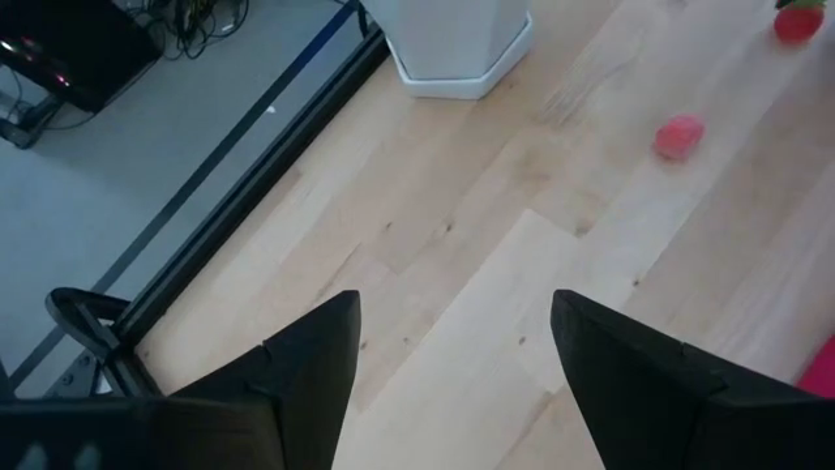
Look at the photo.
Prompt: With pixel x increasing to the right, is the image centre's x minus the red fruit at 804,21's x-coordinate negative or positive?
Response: Negative.

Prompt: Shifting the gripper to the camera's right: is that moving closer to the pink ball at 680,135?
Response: Yes.

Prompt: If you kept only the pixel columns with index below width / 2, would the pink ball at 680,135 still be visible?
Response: No.

